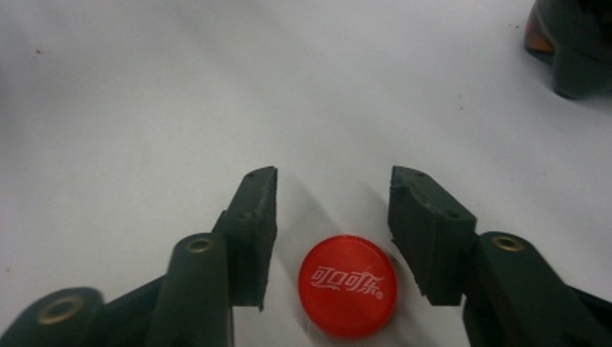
> The red bottle cap @ 348,285 vs the white desk @ 145,93, which is nearer the lens?
red bottle cap
> Quick one: depth of pixel 420,116 (m)? Digits only.
0.126
> Pixel 163,44 is further than pixel 179,272 by how much (m)? Digits only.
0.111
> Tell me the distance from the viewpoint to pixel 147,291. In m, please. Digits only.
0.061
> For this image, is the camera closer to pixel 234,242 or not, when compared with pixel 527,177?
yes
